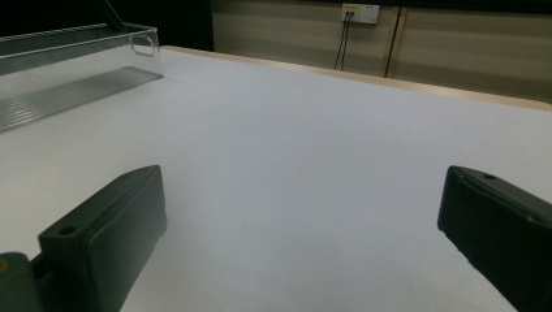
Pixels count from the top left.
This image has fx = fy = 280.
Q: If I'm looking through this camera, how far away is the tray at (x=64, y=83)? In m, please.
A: 0.335
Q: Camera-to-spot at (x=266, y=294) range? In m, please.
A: 0.155
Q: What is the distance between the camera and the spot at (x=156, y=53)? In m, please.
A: 0.424
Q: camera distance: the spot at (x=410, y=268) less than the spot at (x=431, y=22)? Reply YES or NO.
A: YES
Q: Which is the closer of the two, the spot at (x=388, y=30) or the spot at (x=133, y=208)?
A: spot at (x=133, y=208)
